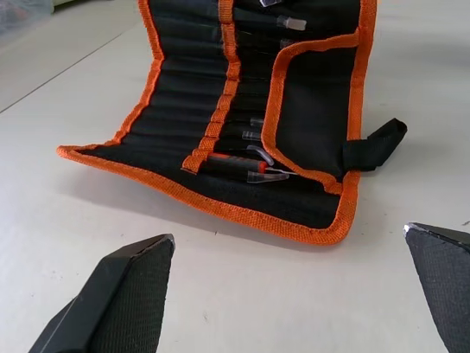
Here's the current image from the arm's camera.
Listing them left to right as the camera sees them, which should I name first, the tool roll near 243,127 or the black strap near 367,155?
the tool roll
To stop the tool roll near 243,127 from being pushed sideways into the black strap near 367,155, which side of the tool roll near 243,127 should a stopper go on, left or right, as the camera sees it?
right
